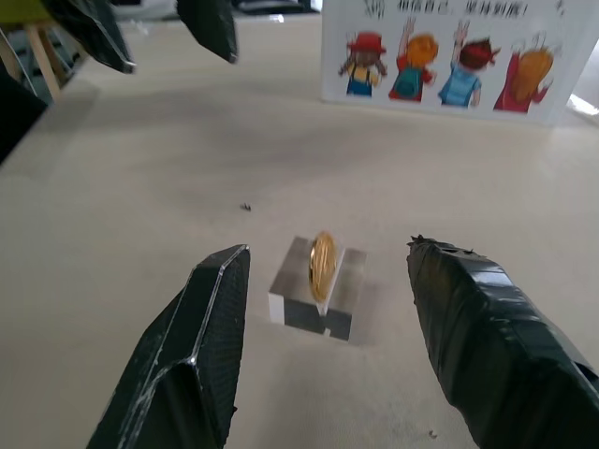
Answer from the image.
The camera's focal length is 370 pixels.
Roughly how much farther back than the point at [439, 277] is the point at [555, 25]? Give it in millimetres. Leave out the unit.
128
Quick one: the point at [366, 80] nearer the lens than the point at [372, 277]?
No
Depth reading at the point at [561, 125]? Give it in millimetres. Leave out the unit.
249
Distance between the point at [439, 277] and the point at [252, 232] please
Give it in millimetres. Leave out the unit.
114
